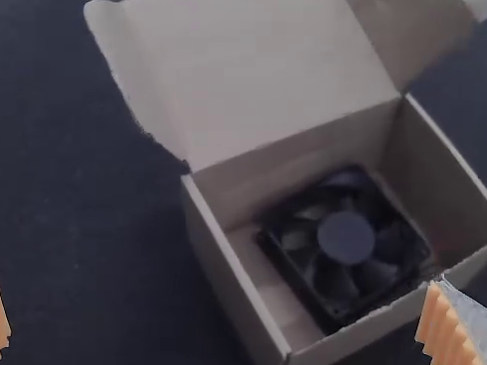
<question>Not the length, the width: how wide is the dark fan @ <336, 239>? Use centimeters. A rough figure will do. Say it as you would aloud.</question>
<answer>nine centimetres</answer>
